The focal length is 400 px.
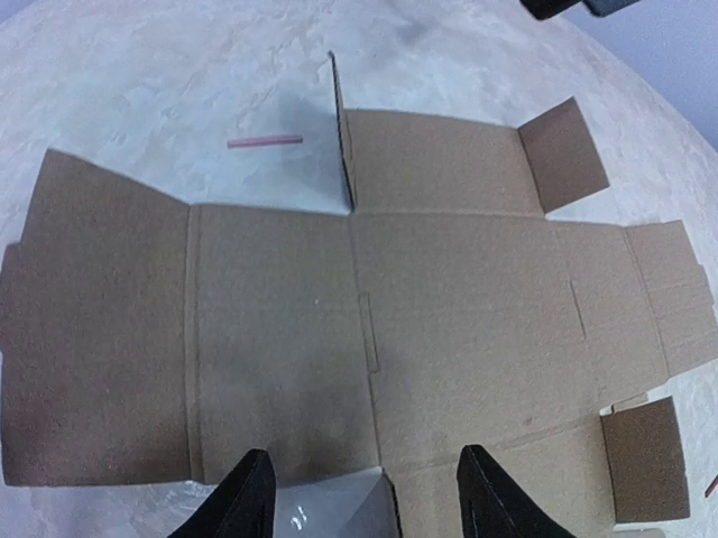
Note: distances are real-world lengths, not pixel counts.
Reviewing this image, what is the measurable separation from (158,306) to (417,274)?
0.104m

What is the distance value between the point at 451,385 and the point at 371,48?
7.94 inches

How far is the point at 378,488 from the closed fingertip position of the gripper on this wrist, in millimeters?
42

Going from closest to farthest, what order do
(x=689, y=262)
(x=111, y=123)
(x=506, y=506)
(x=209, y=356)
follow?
1. (x=506, y=506)
2. (x=209, y=356)
3. (x=111, y=123)
4. (x=689, y=262)

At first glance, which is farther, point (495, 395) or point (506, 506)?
point (495, 395)

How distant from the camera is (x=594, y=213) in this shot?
0.209 m

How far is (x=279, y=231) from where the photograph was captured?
0.520 ft

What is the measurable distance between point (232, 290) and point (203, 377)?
0.034 meters

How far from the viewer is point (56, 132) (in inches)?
6.04

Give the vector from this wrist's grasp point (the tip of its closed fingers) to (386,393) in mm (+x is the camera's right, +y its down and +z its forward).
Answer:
(8, -5, 47)

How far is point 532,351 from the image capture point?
16.1cm

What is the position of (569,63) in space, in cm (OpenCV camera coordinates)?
(18.8, -18.5, 28.8)

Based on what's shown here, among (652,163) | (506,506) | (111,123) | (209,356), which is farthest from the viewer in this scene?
(652,163)

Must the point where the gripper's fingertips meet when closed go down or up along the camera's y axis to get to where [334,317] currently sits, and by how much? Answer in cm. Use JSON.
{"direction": "up", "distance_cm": 3.3}

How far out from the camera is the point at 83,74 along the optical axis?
172mm

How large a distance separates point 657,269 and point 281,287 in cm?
23.0

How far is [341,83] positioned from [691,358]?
0.893ft

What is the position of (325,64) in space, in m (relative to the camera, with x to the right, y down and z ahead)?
(-0.020, -0.119, 0.208)

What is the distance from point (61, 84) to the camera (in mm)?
166

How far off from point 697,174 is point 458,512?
380 millimetres

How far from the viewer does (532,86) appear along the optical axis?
250 millimetres

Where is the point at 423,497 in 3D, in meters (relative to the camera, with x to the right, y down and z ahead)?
(0.023, 0.083, 0.127)

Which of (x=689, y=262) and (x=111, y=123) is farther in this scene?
(x=689, y=262)

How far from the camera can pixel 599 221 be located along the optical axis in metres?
0.207

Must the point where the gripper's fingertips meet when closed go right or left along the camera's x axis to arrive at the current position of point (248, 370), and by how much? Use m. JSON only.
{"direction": "left", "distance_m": 0.041}

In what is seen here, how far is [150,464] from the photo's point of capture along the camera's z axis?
110 mm
